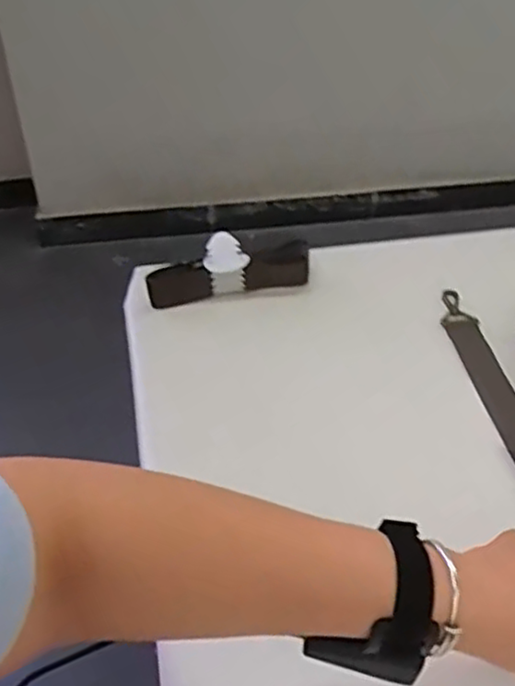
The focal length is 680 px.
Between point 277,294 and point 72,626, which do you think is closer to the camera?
point 72,626

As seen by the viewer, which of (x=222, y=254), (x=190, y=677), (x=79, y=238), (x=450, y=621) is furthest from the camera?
(x=79, y=238)

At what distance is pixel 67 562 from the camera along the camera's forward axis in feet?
1.032

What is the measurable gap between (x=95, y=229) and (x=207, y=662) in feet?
6.823

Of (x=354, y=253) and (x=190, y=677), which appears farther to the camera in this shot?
(x=354, y=253)

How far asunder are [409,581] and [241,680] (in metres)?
0.159

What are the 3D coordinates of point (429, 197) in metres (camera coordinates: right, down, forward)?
(0.650, -0.550, 2.574)

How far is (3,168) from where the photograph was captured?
2323mm

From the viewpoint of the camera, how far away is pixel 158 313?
0.774 metres

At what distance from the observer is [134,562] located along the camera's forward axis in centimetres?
32.4

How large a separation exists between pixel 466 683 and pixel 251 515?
0.201m

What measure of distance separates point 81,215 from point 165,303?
1.764 meters

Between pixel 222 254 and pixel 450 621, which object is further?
pixel 222 254

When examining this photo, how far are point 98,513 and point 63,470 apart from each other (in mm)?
28

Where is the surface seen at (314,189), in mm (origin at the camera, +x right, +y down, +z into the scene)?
(199, -536, 2375)

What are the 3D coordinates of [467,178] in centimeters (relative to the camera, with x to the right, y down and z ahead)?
(82.1, -64.5, 266.5)

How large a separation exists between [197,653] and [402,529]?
17.1cm

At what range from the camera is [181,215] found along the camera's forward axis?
95.14 inches

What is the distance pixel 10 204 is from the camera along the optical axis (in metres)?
2.549

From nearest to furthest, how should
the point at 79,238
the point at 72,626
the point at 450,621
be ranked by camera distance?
the point at 72,626
the point at 450,621
the point at 79,238

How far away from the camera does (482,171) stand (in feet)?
8.860

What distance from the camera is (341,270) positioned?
2.683 ft

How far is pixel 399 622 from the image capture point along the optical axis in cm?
34.8
